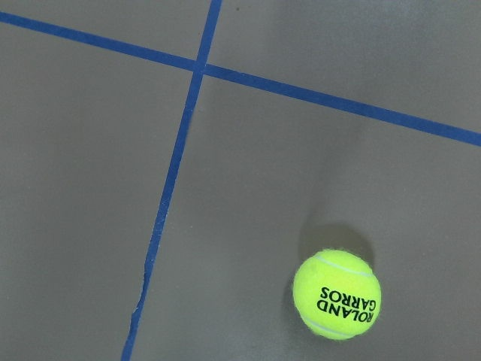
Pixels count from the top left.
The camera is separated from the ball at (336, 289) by 26 cm.
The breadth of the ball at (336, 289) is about 7 cm.
